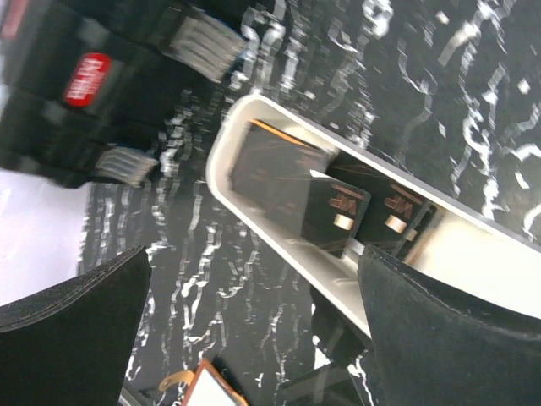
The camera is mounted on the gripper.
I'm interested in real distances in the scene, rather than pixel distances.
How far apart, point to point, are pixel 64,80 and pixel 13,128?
9.8 cm
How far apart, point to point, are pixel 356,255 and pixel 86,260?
59.8 cm
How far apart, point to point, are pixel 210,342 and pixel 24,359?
41.7 cm
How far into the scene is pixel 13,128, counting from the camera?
44.6 cm
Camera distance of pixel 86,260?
69.8 cm
